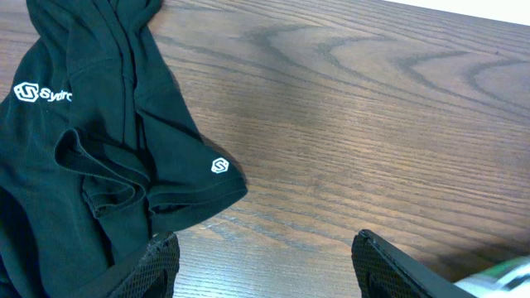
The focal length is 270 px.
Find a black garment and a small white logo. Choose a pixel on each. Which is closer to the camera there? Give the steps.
Black garment: pixel (114, 177), depth ≈ 25.3 cm
Small white logo: pixel (28, 94), depth ≈ 29.0 cm
Depths: 25.3 < 29.0
Closer to the camera: black garment
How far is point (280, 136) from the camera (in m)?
0.320
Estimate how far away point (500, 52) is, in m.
0.380
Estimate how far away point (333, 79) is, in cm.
34.6
